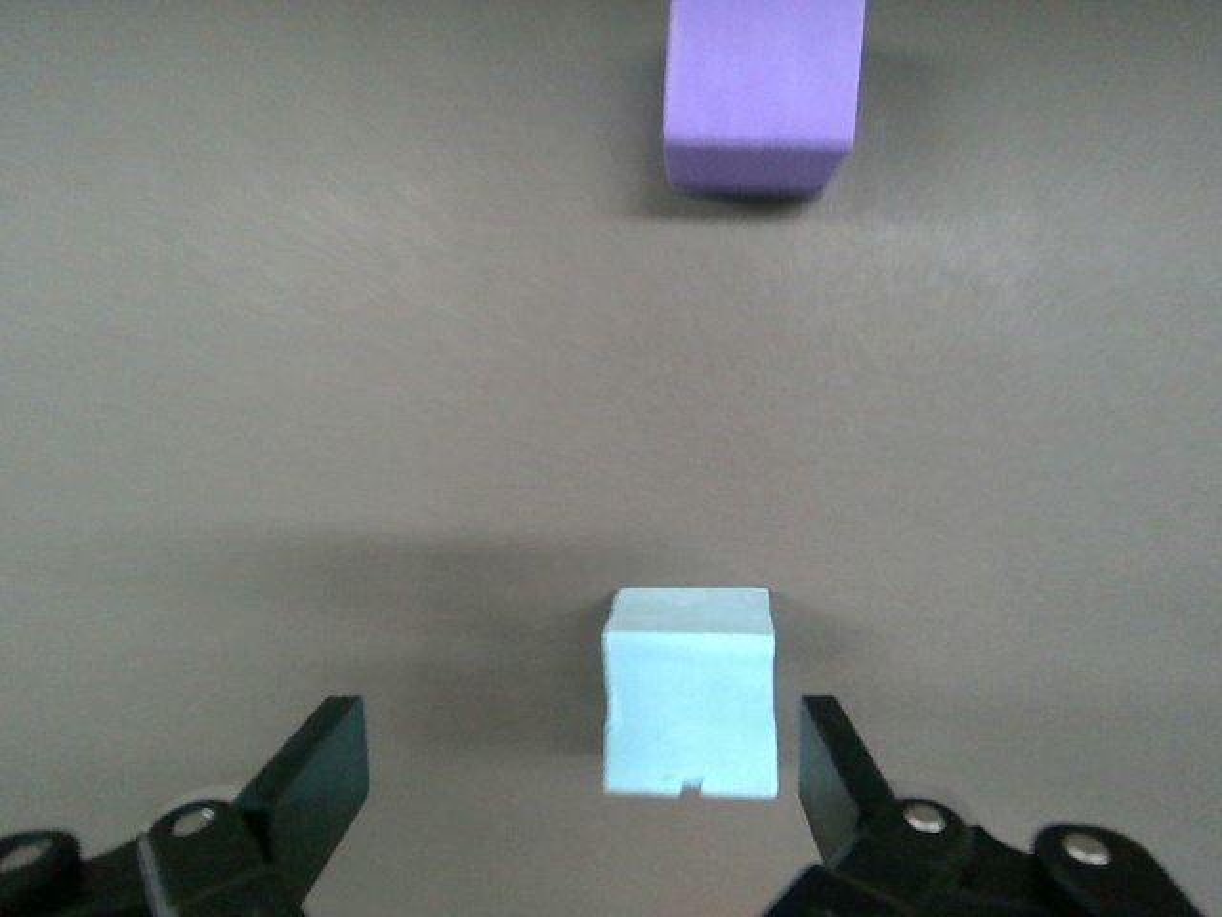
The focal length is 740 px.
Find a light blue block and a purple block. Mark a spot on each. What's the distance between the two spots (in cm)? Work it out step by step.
Light blue block: pixel (690, 654), depth ≈ 25.2 cm
Purple block: pixel (760, 71), depth ≈ 24.4 cm
Difference across the image ≈ 19.6 cm
Depth difference = 25.2 − 24.4 = 0.8 cm
Straight-line distance = √(difference across the image² + depth difference²) = √(19.6² + 0.8²) = 19.6 cm
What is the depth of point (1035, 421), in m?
0.297
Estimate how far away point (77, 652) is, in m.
0.353
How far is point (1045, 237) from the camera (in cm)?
29.0
